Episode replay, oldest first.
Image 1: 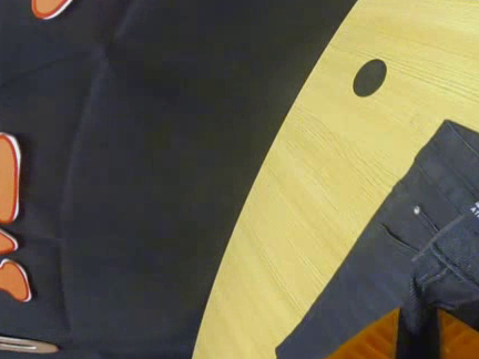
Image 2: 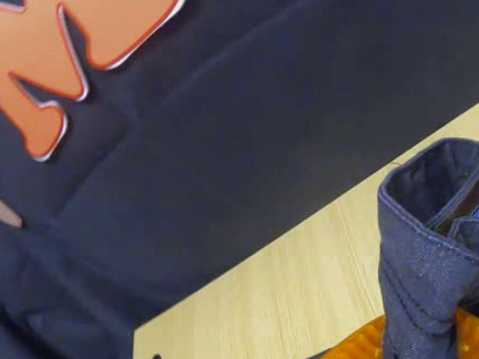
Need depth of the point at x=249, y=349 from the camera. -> 18.9 inches
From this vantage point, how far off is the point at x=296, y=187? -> 20.8 inches
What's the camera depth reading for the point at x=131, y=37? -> 14.9 inches
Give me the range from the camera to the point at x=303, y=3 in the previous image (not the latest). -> 17.2 inches
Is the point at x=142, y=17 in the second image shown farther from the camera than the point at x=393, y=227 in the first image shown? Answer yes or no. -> Yes
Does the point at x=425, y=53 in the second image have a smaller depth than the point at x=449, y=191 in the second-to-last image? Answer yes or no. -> No
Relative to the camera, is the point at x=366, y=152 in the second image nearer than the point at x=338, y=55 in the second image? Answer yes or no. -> No
